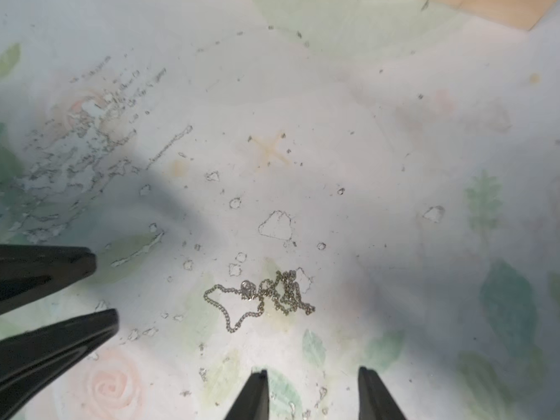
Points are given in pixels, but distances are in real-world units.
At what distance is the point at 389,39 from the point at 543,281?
17.7 cm

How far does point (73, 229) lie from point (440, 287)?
0.25 m

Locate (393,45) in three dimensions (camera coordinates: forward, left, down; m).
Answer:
(0.195, -0.080, -0.107)

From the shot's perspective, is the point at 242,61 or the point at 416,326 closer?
the point at 416,326

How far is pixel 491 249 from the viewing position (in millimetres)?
161

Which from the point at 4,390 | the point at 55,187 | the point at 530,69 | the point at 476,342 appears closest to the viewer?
the point at 4,390

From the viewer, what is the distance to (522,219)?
0.16m

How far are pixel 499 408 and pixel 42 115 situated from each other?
0.36 m

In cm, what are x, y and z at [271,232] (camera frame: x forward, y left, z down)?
(18.7, 0.4, 1.4)

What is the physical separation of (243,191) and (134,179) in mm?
80

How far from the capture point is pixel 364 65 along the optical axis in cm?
19.6

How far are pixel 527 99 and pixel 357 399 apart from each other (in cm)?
20.9

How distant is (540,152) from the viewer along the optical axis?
16.6 cm

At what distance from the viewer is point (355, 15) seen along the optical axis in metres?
0.20

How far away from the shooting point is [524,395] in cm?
14.5

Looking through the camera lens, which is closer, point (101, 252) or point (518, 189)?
point (518, 189)

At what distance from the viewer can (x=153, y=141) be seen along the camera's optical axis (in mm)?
213

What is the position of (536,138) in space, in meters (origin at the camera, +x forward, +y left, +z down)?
(0.168, -0.165, -0.043)

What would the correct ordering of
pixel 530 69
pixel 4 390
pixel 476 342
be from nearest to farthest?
1. pixel 4 390
2. pixel 476 342
3. pixel 530 69

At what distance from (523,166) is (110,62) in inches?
11.77

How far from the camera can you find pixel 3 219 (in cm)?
22.2

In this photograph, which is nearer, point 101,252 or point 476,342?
point 476,342

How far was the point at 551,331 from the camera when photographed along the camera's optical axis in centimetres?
14.8
